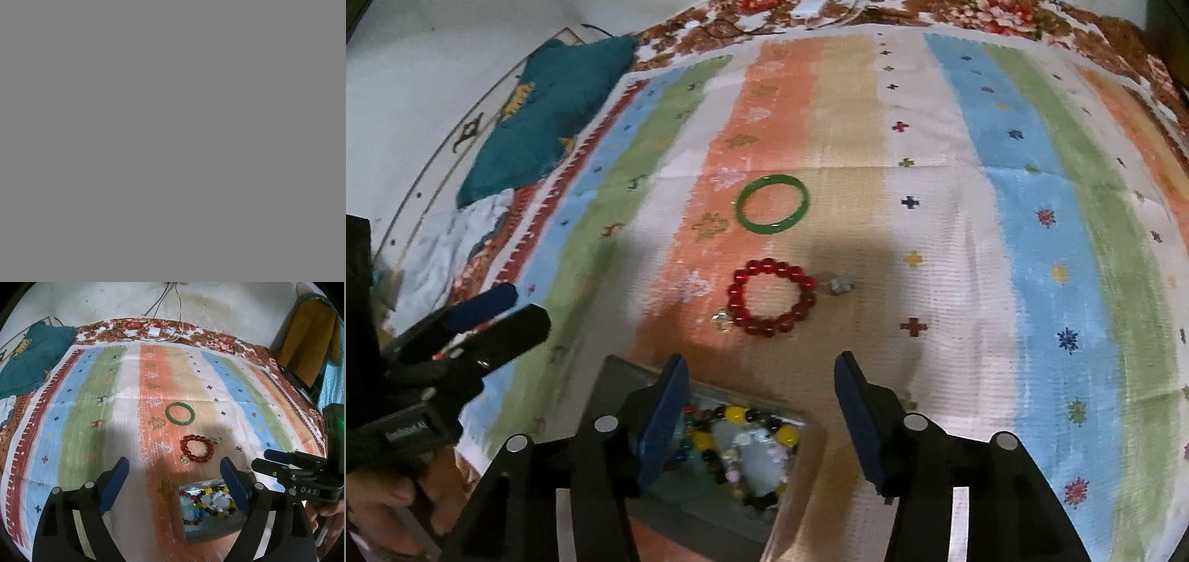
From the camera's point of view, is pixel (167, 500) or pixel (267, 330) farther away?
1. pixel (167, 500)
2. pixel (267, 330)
2. pixel (267, 330)
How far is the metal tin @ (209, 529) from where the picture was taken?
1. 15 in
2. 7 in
2. 7 in
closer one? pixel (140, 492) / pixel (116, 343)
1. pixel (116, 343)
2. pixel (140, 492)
2. pixel (140, 492)
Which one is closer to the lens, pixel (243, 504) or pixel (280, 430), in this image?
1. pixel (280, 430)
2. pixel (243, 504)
2. pixel (243, 504)
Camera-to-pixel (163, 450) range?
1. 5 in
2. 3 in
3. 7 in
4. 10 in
4. 10 in
